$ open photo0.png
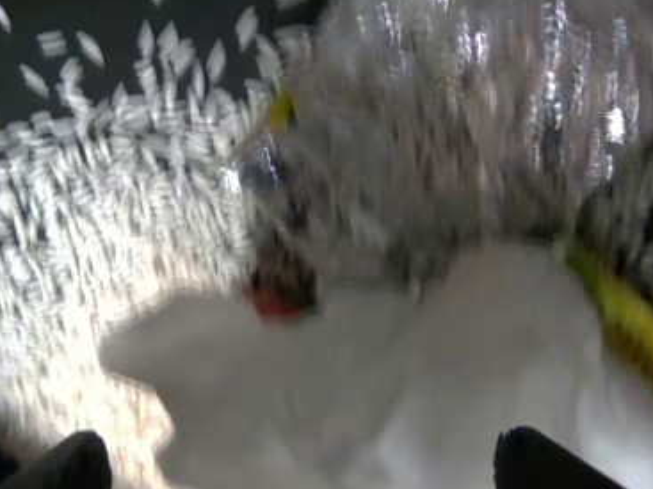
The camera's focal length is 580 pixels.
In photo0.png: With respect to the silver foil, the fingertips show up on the left side of the frame.
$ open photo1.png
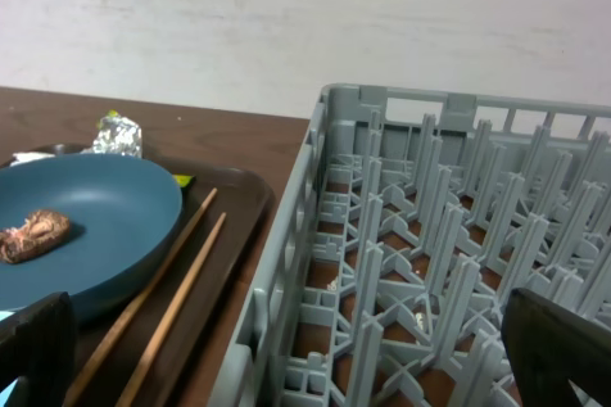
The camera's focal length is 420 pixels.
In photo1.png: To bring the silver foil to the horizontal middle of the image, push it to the right.
